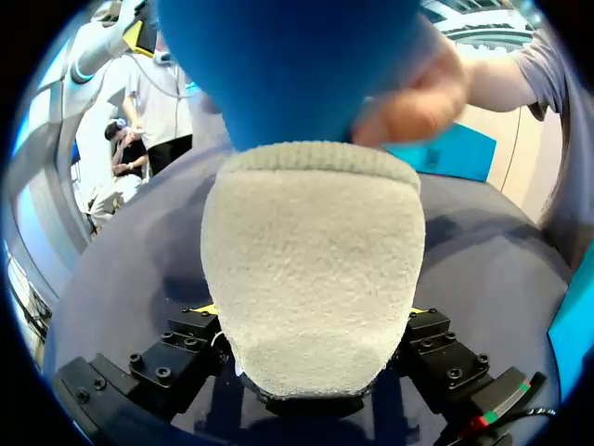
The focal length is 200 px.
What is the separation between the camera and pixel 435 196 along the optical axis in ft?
0.952

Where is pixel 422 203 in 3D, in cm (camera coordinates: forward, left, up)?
(27.0, -17.8, 4.0)

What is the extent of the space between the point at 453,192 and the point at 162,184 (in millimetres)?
609

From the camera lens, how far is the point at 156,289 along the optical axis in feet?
0.445

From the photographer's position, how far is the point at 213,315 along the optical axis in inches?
2.85

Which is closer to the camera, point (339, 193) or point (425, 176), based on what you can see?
point (339, 193)

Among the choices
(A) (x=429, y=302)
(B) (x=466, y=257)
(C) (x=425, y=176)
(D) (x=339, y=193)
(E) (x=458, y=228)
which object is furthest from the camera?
(C) (x=425, y=176)

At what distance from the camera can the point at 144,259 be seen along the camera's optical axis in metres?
0.163

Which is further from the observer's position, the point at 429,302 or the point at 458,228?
the point at 458,228

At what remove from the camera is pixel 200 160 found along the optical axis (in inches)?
17.45

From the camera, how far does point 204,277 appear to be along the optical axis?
0.154 meters

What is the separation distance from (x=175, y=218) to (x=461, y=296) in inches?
13.82

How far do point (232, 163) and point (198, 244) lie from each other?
0.560 feet

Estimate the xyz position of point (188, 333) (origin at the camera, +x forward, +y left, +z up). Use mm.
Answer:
(60, 49, -42)

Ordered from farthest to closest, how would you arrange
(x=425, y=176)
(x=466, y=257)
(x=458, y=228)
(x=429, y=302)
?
1. (x=425, y=176)
2. (x=458, y=228)
3. (x=466, y=257)
4. (x=429, y=302)

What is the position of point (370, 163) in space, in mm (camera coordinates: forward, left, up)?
(49, -17, 18)

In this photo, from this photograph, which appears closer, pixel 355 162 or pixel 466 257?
pixel 355 162

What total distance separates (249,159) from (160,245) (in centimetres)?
21.2

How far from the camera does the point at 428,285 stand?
0.490 feet

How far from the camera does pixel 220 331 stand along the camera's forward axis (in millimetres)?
71

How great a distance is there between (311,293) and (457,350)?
62 mm

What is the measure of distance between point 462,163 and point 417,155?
0.483 ft

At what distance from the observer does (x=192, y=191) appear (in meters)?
0.290
